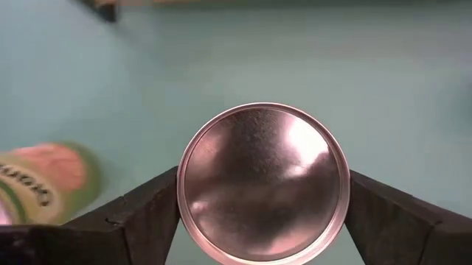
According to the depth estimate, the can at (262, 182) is 10 cm from the camera.
